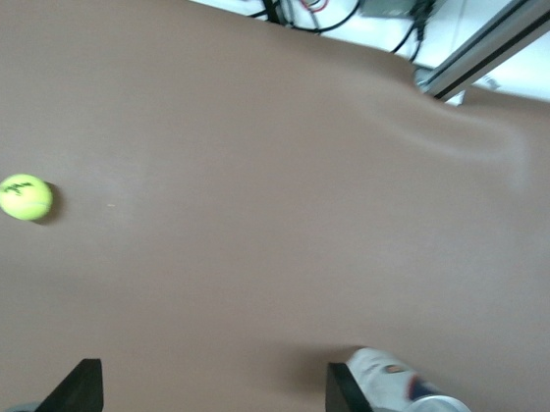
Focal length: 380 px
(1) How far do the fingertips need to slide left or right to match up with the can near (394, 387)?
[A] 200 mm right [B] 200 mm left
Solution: A
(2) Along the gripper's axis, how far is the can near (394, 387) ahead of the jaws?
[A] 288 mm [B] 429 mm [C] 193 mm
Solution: A
